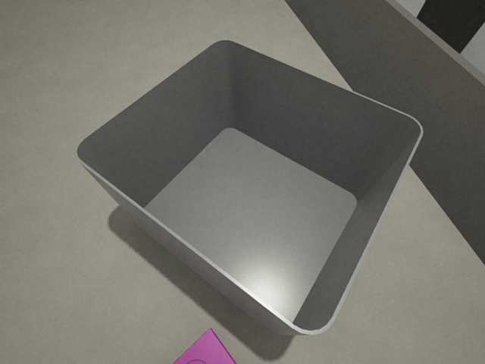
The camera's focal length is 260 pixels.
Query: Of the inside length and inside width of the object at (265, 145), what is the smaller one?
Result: 0.252 meters
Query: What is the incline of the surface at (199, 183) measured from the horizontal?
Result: 0 deg
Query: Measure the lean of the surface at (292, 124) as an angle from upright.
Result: 0 deg
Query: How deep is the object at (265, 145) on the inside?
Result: 0.178 meters
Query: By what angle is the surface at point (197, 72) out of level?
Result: 90 deg
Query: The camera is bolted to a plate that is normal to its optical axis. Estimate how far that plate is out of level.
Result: 31 deg
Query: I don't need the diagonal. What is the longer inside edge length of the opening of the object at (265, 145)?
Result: 0.282 meters
